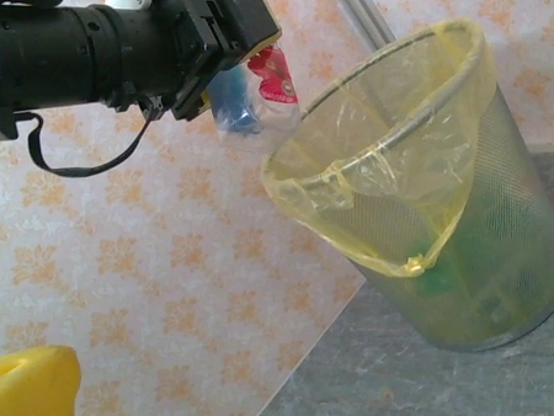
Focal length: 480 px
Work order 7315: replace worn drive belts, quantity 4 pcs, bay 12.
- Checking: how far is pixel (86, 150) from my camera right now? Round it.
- I'd say 63 centimeters.
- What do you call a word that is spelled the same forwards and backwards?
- A palindrome
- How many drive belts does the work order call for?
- 4 pcs
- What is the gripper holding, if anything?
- The black gripper is holding a clear plastic item with red and blue parts.
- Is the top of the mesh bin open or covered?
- The top of the mesh bin is open.
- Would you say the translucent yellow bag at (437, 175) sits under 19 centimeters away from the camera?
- no
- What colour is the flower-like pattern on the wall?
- Pale orange
